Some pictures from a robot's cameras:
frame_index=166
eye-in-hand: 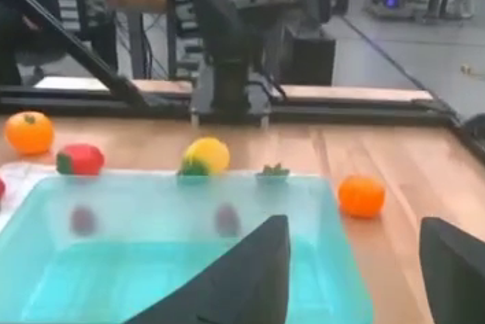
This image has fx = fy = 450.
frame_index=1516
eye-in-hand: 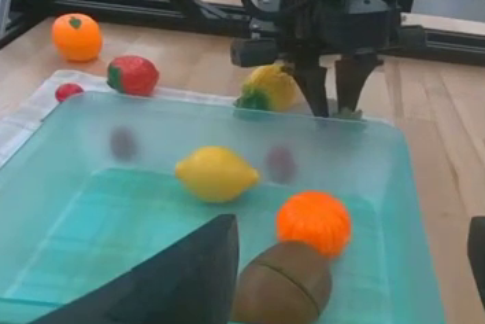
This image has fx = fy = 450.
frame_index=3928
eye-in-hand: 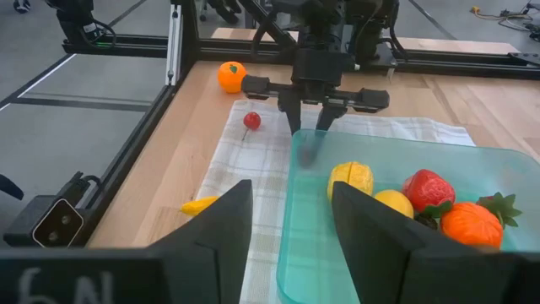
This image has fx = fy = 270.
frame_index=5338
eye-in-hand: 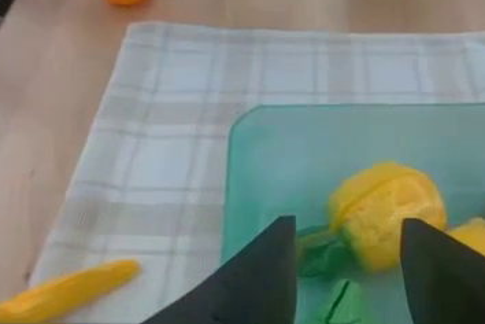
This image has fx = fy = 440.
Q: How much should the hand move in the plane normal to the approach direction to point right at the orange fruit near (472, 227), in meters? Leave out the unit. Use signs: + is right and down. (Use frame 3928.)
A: +0.181, +0.102
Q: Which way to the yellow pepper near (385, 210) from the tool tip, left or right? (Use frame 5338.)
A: right
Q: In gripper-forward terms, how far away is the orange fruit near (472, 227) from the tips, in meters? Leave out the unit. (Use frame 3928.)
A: 0.117
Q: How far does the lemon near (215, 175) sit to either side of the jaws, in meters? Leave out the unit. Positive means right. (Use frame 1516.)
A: -0.077
